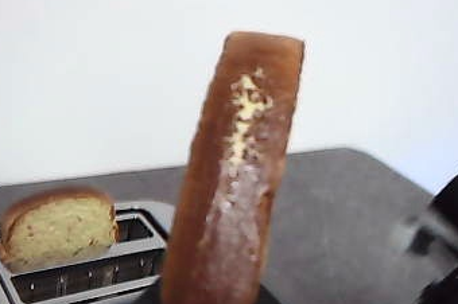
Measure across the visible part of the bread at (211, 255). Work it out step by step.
True span ≈ 1.6 cm
Endpoints: (168, 248), (263, 264)
Span in the image = √((263 − 168)² + (264 − 248)²) = 96 px
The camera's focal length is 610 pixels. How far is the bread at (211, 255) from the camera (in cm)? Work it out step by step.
Depth = focal length × true span / span in the image = 610 × 1.6 / 96 = 10.2 cm
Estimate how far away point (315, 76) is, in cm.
121.9
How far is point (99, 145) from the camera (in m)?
1.022
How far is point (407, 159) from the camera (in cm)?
153.4
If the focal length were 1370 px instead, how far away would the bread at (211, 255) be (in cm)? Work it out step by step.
Depth = focal length × true span / span in the image = 1370 × 1.6 / 96 = 22.8 cm
